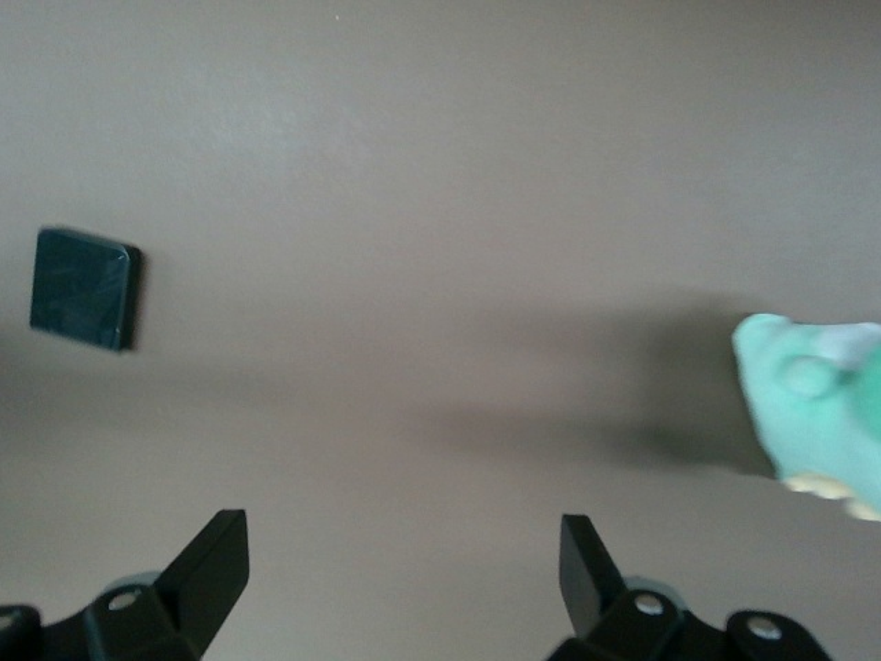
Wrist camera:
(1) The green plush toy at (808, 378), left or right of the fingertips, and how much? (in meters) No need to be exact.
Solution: Approximately 0.23 meters to the right.
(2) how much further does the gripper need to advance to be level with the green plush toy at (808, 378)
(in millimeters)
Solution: Around 146 millimeters forward.
